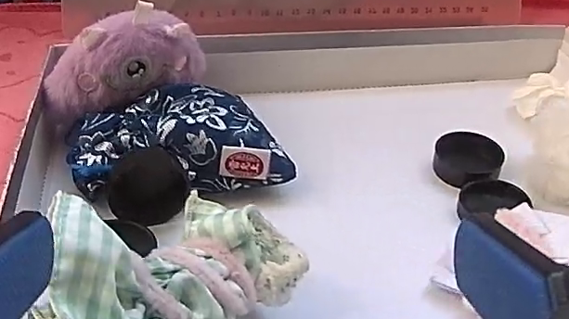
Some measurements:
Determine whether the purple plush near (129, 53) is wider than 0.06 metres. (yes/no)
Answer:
no
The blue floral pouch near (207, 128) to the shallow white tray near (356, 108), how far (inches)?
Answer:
4.0 inches
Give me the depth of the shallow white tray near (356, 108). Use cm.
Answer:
35.8 centimetres
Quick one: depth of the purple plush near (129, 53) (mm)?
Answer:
303 millimetres
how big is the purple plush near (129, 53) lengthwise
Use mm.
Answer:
75 millimetres
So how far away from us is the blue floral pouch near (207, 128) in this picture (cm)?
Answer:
28.5 centimetres
